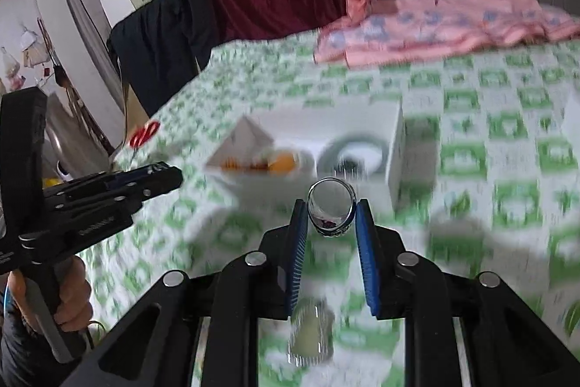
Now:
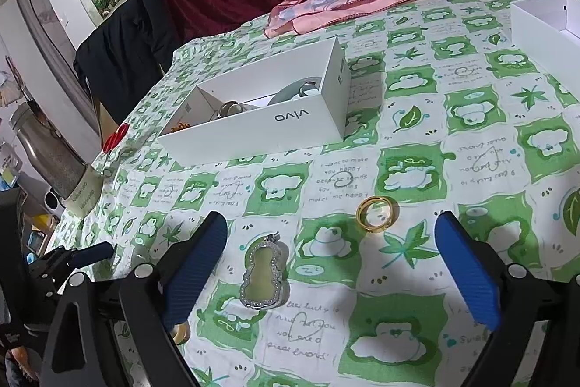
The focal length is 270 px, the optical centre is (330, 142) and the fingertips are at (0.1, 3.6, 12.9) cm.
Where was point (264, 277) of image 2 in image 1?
[309, 335]
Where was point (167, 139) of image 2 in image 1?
[214, 173]
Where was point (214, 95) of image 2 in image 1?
[260, 127]
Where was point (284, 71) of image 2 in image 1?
[339, 122]
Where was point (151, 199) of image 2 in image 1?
[187, 226]
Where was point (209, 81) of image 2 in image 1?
[256, 110]
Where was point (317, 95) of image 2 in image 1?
[383, 179]
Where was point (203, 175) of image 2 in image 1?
[246, 216]
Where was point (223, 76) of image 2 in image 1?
[274, 113]
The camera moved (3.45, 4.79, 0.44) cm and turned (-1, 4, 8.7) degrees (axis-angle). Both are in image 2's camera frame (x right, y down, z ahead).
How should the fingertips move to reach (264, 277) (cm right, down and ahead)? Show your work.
Same point in image 1: (309, 335)
Lens distortion: too large to triangulate
Depth ≈ 14.1 cm
Right of the camera ≈ -3.9 cm
Down from the camera ≈ 8.0 cm
Offset = (right, down, depth) − fingertips = (-3.9, 8.0, 14.1) − (0.1, 3.6, 12.9) = (-4.0, 4.4, 1.2) cm
Between the fingers? no
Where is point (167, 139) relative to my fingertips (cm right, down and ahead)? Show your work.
Same point in image 1: (214, 173)
Lens distortion: too large to triangulate
Depth ≈ 23.0 cm
Right of the camera ≈ -16.0 cm
Down from the camera ≈ -0.3 cm
Offset = (right, down, depth) − fingertips = (-16.0, -0.3, 23.0) − (0.1, 3.6, 12.9) = (-16.1, -3.9, 10.1) cm
Between the fingers? no
